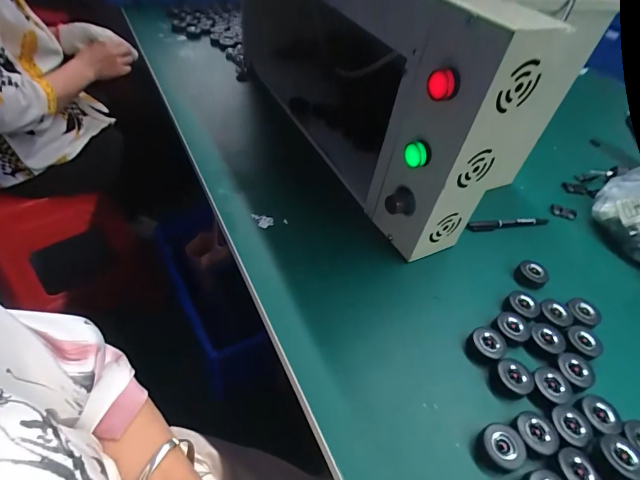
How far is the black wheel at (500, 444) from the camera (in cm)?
33.0
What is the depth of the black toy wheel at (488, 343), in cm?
40.5
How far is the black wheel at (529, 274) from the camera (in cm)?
48.5
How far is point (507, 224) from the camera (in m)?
0.553
